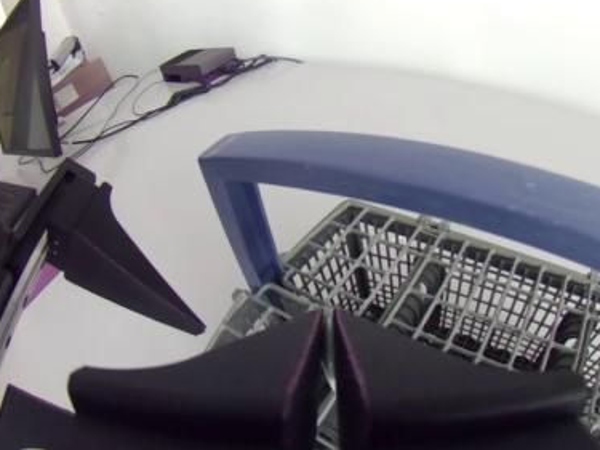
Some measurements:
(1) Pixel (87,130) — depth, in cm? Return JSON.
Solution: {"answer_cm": 88.8}
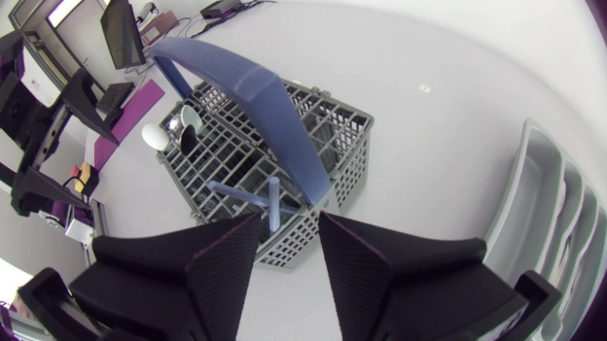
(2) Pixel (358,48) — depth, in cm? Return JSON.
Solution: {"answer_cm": 40.6}
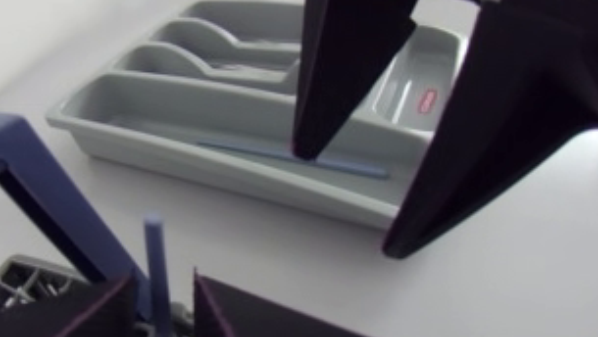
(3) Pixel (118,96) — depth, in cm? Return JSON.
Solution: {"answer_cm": 43.7}
